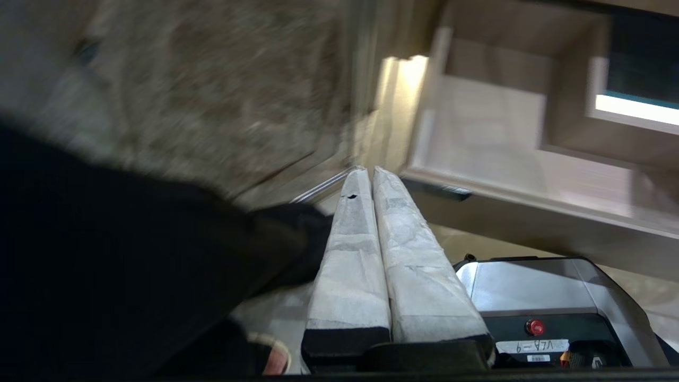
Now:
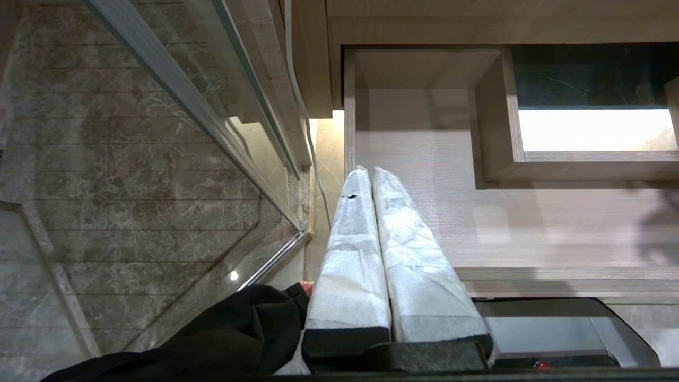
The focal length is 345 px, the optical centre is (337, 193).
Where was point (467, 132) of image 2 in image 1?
[539, 97]
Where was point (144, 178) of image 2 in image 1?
[218, 89]
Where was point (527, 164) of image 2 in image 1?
[596, 123]
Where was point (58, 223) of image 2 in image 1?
[136, 110]
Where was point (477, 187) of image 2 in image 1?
[539, 147]
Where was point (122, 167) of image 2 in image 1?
[202, 75]
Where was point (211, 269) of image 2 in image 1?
[262, 182]
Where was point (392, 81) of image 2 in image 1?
[480, 34]
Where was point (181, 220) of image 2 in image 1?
[245, 132]
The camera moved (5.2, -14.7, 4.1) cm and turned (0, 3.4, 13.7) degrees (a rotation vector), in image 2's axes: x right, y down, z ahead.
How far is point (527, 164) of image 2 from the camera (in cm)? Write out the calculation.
In image 1: (596, 123)
Lens distortion: small
With the camera's turn undone = (596, 123) rotated by (0, -3.4, -13.7) degrees = (543, 71)
Disparity in y = 71 - 164 = -93 px
Pixels from centre = 71 - 193 = -122 px
Depth = (focal length × move down - pixels from centre × move ahead) / disparity = (345 × (-14.7) - (-122) × 4.1) / (-93) = (-5071.5 - (-500.2)) / (-93) = -4571.3 / (-93) = 49.2 cm
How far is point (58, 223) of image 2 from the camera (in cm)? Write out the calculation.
In image 1: (136, 110)
Lens distortion: small
With the camera's turn undone = (136, 110) rotated by (0, -3.4, -13.7) degrees = (93, 161)
Disparity in y = 161 - 223 = -62 px
Pixels from centre = 161 - 193 = -32 px
Depth = (focal length × move down - pixels from centre × move ahead) / disparity = (345 × (-14.7) - (-32) × 4.1) / (-62) = (-5071.5 - (-131.2)) / (-62) = -4940.3 / (-62) = 79.7 cm
